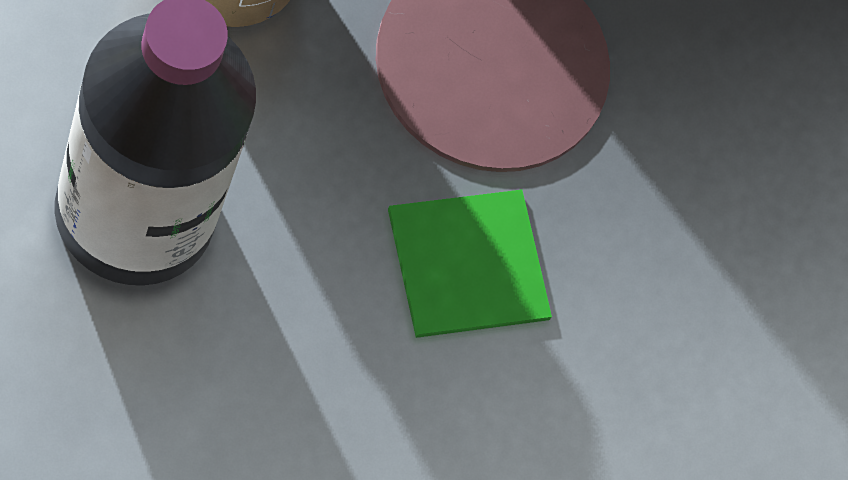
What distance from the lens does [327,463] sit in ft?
4.764

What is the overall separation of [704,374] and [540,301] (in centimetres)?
7.4

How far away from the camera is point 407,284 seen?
1484mm

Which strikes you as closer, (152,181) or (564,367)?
(152,181)

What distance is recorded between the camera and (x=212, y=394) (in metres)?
1.454

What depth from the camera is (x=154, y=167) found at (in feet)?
4.464

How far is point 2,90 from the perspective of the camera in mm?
1488

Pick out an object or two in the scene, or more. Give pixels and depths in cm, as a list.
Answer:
- tile (469, 263): 149.3 cm

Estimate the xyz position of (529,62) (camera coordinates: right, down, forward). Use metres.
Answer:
(0.044, -0.074, 1.533)

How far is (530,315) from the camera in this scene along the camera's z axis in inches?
58.61

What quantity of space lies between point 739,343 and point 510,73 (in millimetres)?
148

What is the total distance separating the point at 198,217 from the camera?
4.649ft

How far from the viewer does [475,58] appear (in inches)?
60.20

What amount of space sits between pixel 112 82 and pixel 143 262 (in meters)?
0.112

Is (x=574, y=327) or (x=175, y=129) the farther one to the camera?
(x=574, y=327)

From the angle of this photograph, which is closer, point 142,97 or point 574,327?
point 142,97

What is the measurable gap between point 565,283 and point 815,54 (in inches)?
6.27

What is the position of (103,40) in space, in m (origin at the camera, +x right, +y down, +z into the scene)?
(-0.120, -0.075, 1.374)
